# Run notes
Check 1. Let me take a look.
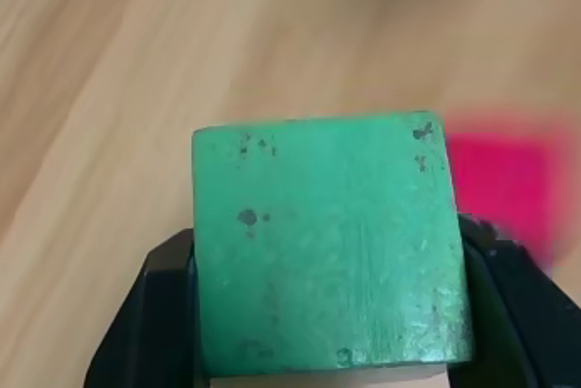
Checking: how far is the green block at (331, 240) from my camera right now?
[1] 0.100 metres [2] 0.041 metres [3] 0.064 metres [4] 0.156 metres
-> [1]
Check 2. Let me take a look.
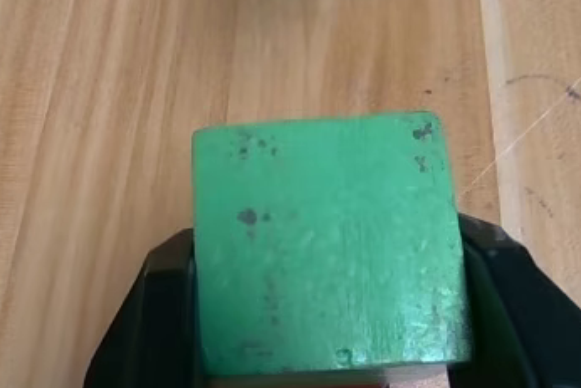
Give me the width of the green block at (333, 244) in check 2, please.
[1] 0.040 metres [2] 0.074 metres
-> [1]
